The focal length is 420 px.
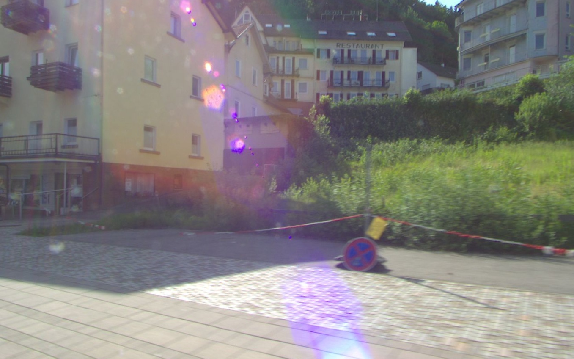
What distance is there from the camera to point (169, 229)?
14140 millimetres

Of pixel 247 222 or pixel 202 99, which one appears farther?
pixel 202 99

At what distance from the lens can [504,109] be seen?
35510 mm

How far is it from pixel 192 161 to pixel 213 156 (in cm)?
248

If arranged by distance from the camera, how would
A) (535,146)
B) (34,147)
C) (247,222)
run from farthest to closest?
(535,146) > (34,147) > (247,222)

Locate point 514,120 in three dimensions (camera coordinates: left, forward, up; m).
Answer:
(-18.58, 35.16, 4.64)

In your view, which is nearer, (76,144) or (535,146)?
(76,144)

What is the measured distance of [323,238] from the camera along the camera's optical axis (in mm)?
12206

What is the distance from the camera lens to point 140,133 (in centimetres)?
2238

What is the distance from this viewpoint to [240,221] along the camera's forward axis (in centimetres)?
1400

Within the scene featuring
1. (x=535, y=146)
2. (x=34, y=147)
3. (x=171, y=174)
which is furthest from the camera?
(x=535, y=146)

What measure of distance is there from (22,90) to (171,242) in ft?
60.1

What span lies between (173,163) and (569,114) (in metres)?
29.4

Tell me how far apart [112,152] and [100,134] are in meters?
1.01

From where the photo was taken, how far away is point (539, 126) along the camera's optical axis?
32.4m

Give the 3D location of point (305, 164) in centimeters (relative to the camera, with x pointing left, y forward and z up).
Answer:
(-119, 2745, 97)

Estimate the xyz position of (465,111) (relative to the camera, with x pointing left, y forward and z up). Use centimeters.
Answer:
(-1535, 3691, 562)

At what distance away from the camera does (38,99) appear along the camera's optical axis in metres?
22.1

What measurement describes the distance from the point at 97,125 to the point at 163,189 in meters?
5.33

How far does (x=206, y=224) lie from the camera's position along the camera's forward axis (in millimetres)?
14939

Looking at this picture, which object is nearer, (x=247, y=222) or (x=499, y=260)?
(x=499, y=260)

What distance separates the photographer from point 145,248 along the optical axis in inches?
358

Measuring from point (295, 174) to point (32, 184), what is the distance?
17.3 metres
